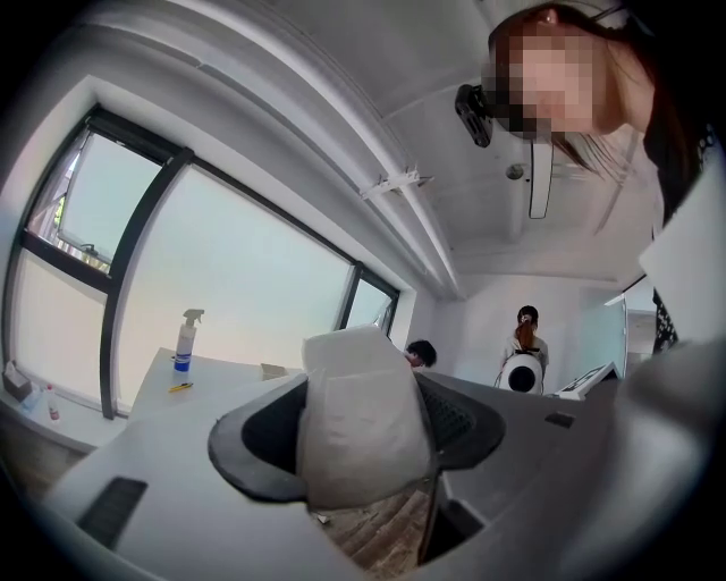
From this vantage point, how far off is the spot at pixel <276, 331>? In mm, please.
1214 millimetres.

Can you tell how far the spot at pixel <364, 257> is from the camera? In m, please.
1.588 metres.

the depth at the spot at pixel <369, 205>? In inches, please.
47.8 inches.

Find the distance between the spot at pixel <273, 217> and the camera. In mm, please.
1147 millimetres.

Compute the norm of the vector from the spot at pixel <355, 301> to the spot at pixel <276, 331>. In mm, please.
965 millimetres.

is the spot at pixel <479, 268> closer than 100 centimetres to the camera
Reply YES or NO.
NO.

